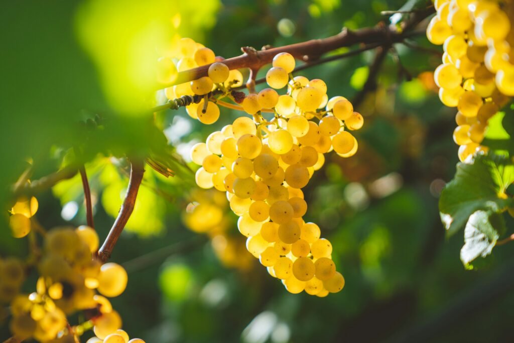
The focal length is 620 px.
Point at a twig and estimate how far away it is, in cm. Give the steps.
Location: (123, 211)
Endpoints: (103, 261), (142, 162)
Size in pixels = √((142 − 103)² + (261 − 162)²) = 106 px
Actual size ≈ 6.9 cm
Depth = focal length × actual size / size in pixels = 620 × 6.9 / 106 = 40.4 cm
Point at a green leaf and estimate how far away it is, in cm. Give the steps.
Location: (480, 235)
Endpoints: (464, 264), (493, 213)
Size in pixels = √((493 − 464)² + (264 − 213)²) = 59 px
Actual size ≈ 3.8 cm
Depth = focal length × actual size / size in pixels = 620 × 3.8 / 59 = 39.9 cm
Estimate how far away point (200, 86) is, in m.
0.403
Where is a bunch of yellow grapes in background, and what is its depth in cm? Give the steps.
Location: (281, 172)
Endpoints: (277, 55), (290, 292)
Size in pixels = √((290 − 277)² + (292 − 55)²) = 237 px
Actual size ≈ 15.5 cm
Depth = focal length × actual size / size in pixels = 620 × 15.5 / 237 = 40.5 cm
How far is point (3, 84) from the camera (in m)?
0.265
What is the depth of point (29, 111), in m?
0.264
